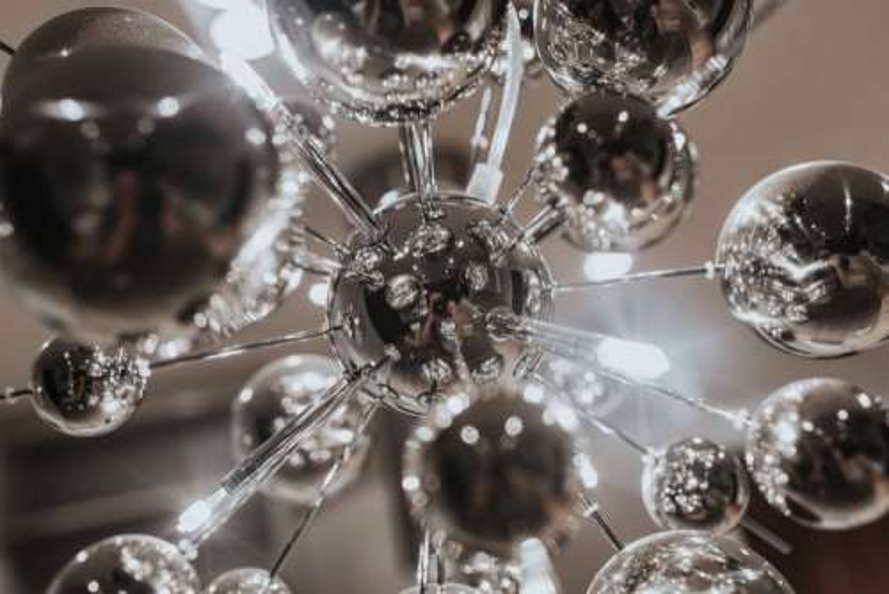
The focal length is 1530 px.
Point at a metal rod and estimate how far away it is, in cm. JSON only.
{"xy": [240, 349], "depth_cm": 86.8}
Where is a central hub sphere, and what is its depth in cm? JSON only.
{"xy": [436, 297], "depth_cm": 78.3}
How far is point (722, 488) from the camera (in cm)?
102.9
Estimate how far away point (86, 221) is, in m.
0.535
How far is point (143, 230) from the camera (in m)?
0.537
